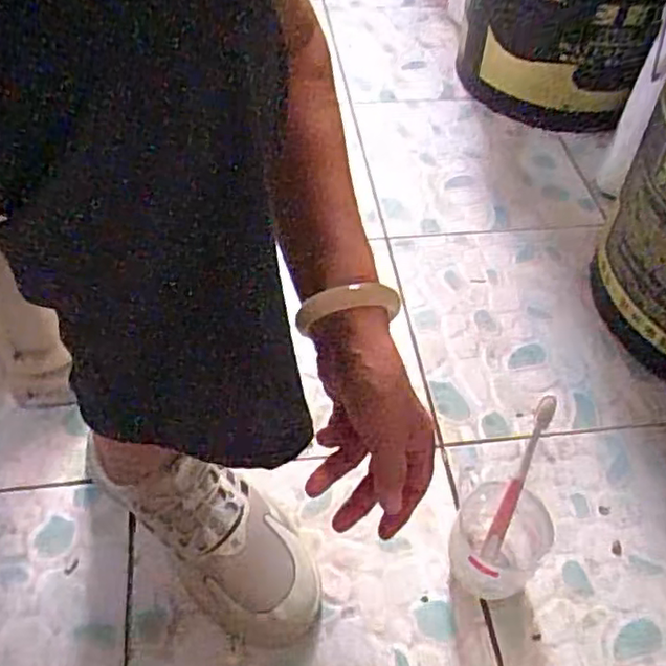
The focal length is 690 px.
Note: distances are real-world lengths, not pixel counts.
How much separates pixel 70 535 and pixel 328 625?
9.56 inches

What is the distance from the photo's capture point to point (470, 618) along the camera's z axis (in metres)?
0.589

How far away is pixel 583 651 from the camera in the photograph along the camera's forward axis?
576 millimetres

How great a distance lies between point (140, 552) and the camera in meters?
0.611

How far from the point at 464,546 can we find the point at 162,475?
0.269 m

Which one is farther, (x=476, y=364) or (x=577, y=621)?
(x=476, y=364)

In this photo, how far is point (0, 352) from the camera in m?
0.642

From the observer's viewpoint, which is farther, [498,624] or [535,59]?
[535,59]

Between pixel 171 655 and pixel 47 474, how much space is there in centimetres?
21.3

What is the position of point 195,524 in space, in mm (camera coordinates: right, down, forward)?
(-109, 152, 551)

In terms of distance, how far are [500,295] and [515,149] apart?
295 mm

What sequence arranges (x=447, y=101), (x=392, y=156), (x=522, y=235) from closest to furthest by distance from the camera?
(x=522, y=235)
(x=392, y=156)
(x=447, y=101)

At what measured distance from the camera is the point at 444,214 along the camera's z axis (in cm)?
91.1

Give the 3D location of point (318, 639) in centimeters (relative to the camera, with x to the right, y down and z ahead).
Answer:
(-1.2, 25.2, 57.1)

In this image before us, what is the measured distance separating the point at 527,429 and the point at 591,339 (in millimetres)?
138

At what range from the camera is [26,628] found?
568mm

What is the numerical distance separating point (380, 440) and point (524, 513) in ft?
0.692

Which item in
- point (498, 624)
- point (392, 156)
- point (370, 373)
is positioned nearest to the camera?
point (370, 373)

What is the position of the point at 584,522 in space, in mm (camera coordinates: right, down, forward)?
(233, 175, 642)

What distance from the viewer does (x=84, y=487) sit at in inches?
25.51

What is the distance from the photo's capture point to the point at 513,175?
3.203 feet

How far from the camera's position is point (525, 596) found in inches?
23.65

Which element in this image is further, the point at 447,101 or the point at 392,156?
the point at 447,101
